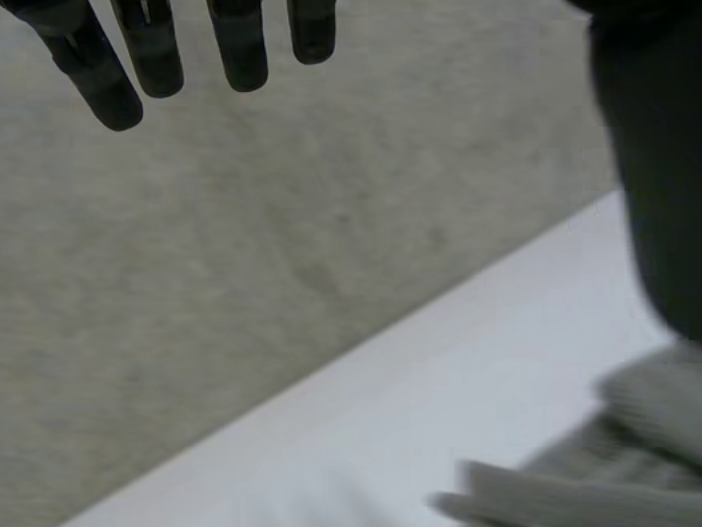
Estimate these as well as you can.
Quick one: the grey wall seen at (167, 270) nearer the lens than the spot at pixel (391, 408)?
No.

